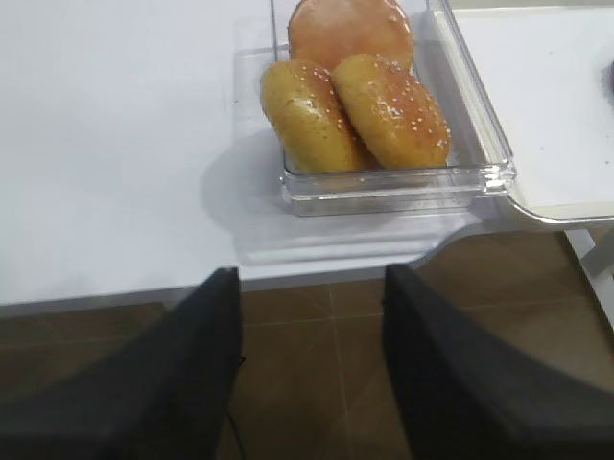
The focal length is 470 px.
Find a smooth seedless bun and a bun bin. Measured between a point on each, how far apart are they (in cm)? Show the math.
Smooth seedless bun: pixel (350, 32), depth ≈ 34.6 cm
Bun bin: pixel (480, 154), depth ≈ 30.3 cm
Offset in the image plane ≈ 12.4 cm
Depth offset = 34.6 - 30.3 = 4.3 cm
Distance = sqrt(offset in the image plane^2 + depth offset^2) = sqrt(12.4^2 + 4.3^2) = 13.1 cm
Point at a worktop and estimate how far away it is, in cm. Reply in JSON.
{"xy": [116, 126], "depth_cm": 35.1}
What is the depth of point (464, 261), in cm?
120.6
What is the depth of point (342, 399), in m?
1.017
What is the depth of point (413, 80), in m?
0.307
